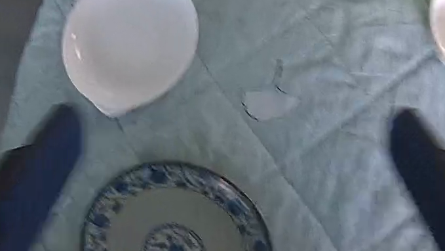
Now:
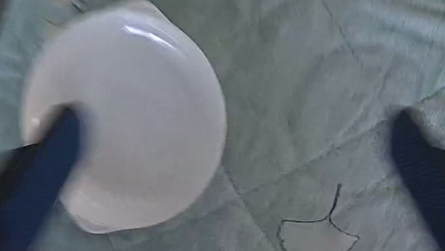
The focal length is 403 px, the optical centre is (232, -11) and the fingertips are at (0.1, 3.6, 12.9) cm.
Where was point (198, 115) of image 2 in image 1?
[179, 25]
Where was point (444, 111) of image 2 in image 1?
[347, 5]
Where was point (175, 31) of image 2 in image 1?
out of view
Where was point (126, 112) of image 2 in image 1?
[132, 32]
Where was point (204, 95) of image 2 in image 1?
[183, 12]
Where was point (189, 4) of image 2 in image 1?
out of view
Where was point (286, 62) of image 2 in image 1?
out of view
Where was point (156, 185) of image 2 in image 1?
[152, 74]
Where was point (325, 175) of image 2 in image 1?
[269, 55]
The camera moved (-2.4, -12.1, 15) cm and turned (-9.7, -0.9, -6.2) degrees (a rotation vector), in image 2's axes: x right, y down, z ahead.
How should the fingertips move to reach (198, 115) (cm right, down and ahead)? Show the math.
Same point in image 1: (179, 25)
Lens distortion: small
Corrected for the turn = (179, 25) rotated by (9.7, 0.9, 6.2) degrees = (186, -49)
Shift in y = -49 − 115 = -164 px
Pixels from centre = -49 − (-11) = -38 px
Depth = (focal length × move down − pixels from centre × move ahead) / shift = (403 × (-12.1) − (-38) × 15) / (-164) = (-4876.3 − (-570)) / (-164) = -4306.3 / (-164) = 26.3 cm
Right of the camera ≈ -2.3 cm
Down from the camera ≈ 8.5 cm
Offset = (right, down, depth) − fingertips = (-2.3, 8.5, 26.3) − (0.1, 3.6, 12.9) = (-2.4, 4.9, 13.4) cm
Between the fingers? no
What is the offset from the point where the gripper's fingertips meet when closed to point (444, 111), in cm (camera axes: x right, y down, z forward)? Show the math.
Same point in image 1: (347, 5)
Lens distortion: too large to triangulate
Estimated depth ≈ 24.2 cm
Right of the camera ≈ 14.7 cm
Down from the camera ≈ 8.4 cm
Offset = (right, down, depth) − fingertips = (14.7, 8.4, 24.2) − (0.1, 3.6, 12.9) = (14.6, 4.8, 11.3) cm
Between the fingers? no
